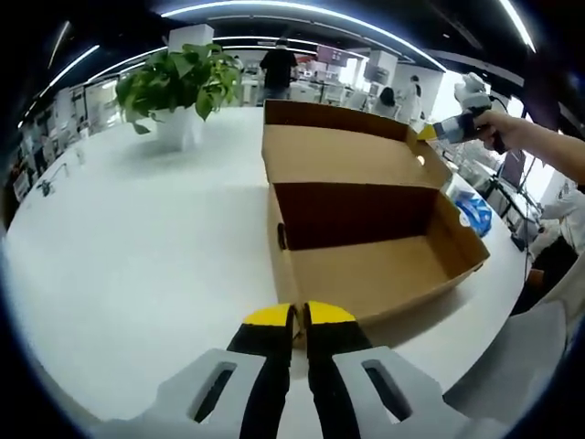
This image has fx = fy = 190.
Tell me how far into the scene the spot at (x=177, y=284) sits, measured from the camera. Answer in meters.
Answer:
0.188 m
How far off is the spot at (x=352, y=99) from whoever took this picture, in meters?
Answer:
2.184 m
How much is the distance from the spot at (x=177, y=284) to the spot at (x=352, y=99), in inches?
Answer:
107.9 in
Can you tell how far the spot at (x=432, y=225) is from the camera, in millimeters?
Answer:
289 mm
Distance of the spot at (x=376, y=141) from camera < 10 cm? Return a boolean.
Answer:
false
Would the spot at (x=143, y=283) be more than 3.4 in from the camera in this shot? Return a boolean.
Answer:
true
